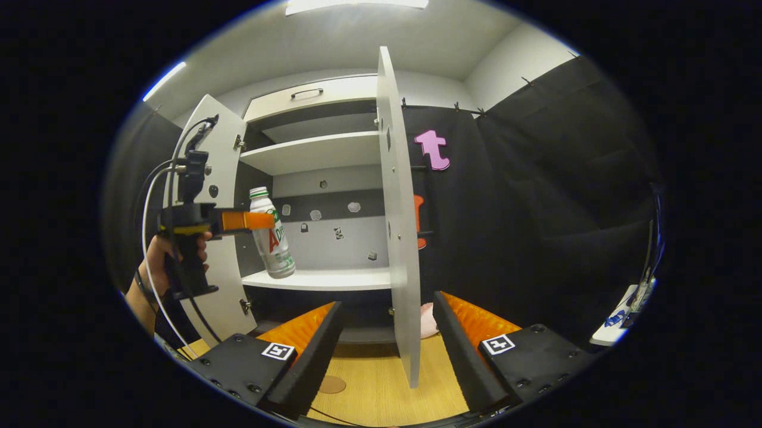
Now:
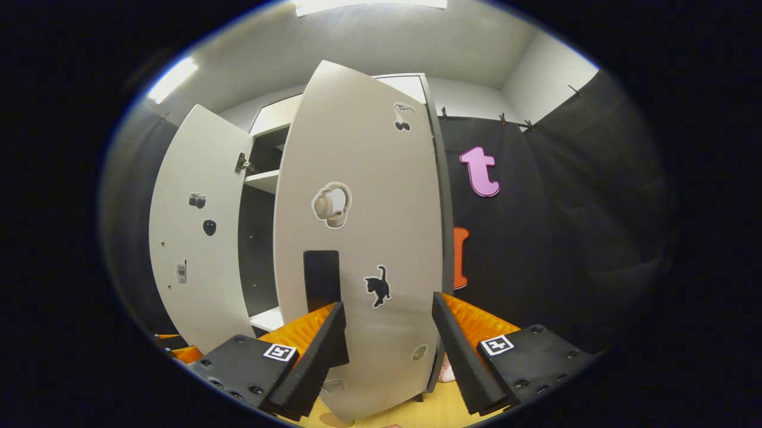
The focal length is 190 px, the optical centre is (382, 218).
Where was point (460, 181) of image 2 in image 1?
[415, 158]
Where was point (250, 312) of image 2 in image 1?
[242, 274]
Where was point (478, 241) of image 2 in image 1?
[431, 206]
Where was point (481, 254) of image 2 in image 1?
[436, 218]
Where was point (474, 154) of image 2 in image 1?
[427, 136]
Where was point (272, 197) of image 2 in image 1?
[262, 173]
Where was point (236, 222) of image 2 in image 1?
[232, 189]
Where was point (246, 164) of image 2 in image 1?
[241, 144]
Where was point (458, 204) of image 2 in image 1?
[414, 176]
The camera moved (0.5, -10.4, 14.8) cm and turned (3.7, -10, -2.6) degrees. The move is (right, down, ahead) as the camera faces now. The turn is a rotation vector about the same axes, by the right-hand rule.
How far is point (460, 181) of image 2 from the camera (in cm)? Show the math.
Same point in image 1: (415, 158)
Lens distortion: too large to triangulate
Depth ≈ 80.0 cm
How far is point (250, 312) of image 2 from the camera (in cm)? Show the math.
Same point in image 1: (242, 274)
Lens distortion: too large to triangulate
Depth ≈ 41.1 cm
